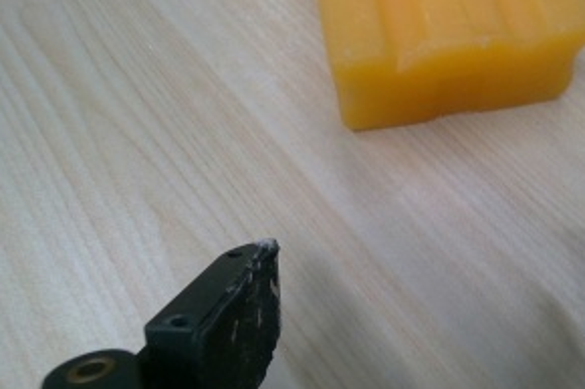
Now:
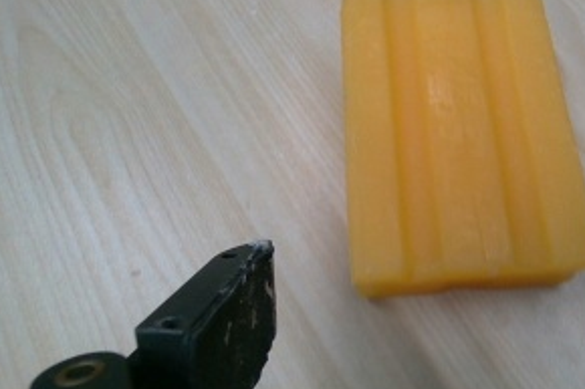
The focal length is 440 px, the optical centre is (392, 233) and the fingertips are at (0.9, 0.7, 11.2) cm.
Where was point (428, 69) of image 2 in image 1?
out of view
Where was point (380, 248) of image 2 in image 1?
[358, 34]
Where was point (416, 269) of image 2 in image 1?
[400, 54]
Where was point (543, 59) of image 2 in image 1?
out of view
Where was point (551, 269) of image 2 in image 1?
[548, 39]
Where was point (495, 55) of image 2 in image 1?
out of view
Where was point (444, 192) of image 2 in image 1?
out of view
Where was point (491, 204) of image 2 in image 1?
out of view
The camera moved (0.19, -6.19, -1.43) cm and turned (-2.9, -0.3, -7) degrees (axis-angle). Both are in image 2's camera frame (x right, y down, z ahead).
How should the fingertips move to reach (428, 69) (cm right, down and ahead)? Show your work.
In image 1: out of view, so can't triangulate
Depth ≈ 14.2 cm
Right of the camera = (x - centre x) * depth / focal length = (428 - 392) * 14.2 / 440 = 1.2 cm
Down from the camera = (y - centre y) * depth / focal length = (69 - 233) * 14.2 / 440 = -5.3 cm
From the fingertips = (right, down, depth) - fingertips = (1.2, -5.3, 14.2) - (0.9, 0.7, 11.2) = (0.3, -6.0, 3.0) cm
Between the fingers? no
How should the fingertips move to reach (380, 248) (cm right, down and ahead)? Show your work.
In image 1: (358, 34)
Lens distortion: small
Corrected for the turn = (358, 34) rotated by (2.9, 0.3, 7) degrees = (386, 4)
Shift in y = 4 - 248 = -244 px
Pixels from centre = 4 - 233 = -229 px
Depth = (focal length * move down - pixels from centre * move ahead) / shift = (440 * (-6.19) - (-229) * (-1.43)) / (-244) = (-2723.6 - 327.47) / (-244) = -3051.07 / (-244) = 12.5 cm
Right of the camera = (x - centre x) * depth / focal length = (380 - 392) * 12.5 / 440 = -0.3 cm
Down from the camera = (y - centre y) * depth / focal length = (248 - 233) * 12.5 / 440 = 0.4 cm
From the fingertips = (right, down, depth) - fingertips = (-0.3, 0.4, 12.5) - (0.9, 0.7, 11.2) = (-1.2, -0.3, 1.3) cm
Between the fingers? maybe
